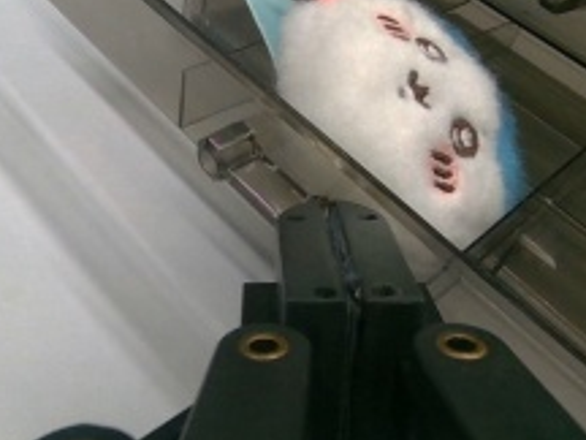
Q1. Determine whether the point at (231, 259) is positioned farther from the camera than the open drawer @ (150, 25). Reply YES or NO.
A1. YES

